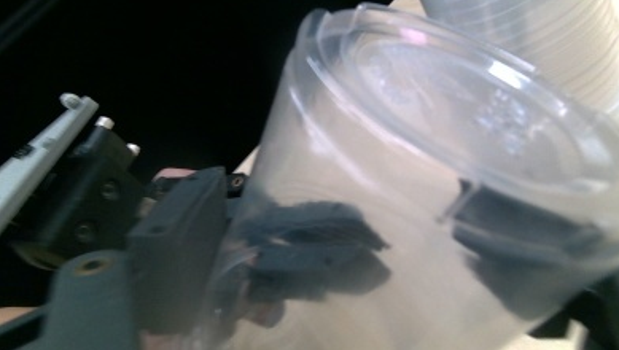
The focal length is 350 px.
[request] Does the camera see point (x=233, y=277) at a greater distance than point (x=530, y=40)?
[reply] No
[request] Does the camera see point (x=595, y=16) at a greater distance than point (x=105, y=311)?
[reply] Yes
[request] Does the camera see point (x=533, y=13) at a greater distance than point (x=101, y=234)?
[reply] No
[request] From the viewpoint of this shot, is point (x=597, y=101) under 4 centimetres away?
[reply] No
